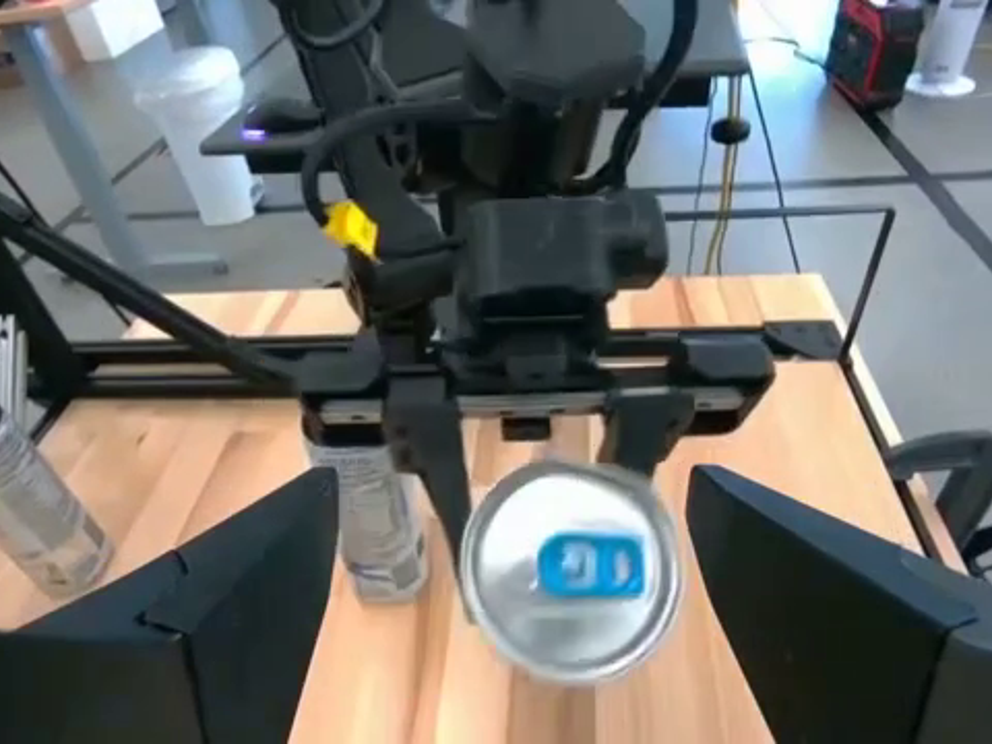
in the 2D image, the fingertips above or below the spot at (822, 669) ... Above.
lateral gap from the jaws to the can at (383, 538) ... 2 in to the left.
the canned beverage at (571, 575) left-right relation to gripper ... Right.
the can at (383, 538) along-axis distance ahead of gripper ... 10 in.
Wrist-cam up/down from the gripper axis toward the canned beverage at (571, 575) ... Down.
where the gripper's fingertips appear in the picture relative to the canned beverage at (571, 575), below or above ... Above.
